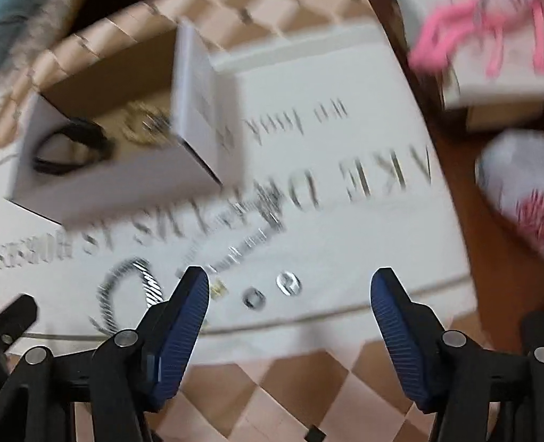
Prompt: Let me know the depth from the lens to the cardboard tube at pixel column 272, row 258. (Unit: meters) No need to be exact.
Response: The camera can't see the cardboard tube from here.

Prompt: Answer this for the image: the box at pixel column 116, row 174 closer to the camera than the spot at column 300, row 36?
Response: Yes

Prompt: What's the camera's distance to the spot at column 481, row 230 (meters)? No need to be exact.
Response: ~0.58 metres

